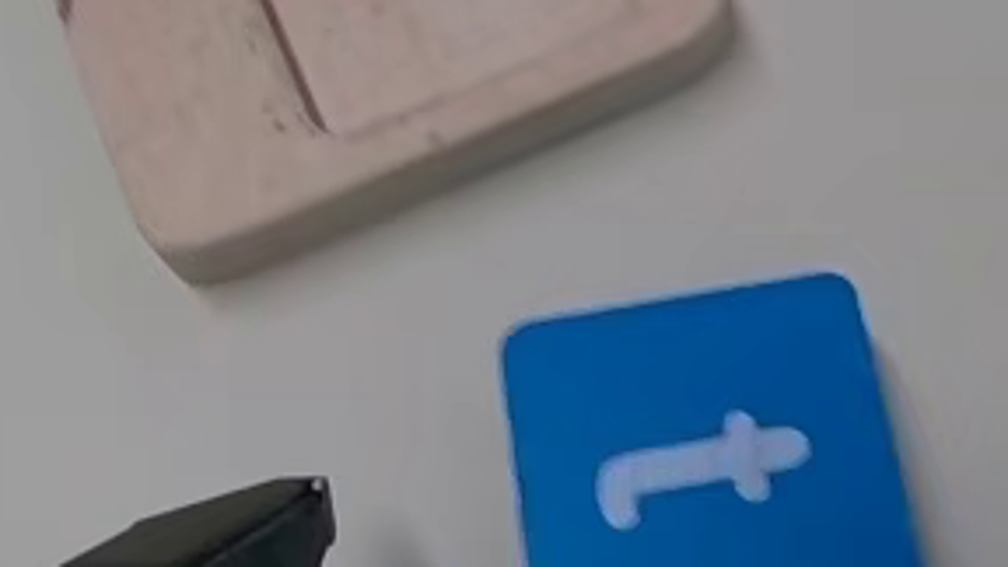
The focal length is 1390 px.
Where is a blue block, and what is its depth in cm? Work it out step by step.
Location: (719, 516)
Edges: (523, 513), (893, 451)
Apparent span = √((893 − 523)² + (513 − 451)²) = 375 px
Real span ≈ 3.1 cm
Depth = focal length × real span / apparent span = 1390 × 3.1 / 375 = 11.5 cm
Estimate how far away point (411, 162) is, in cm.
13.8
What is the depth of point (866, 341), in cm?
12.1
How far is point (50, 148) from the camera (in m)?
0.14
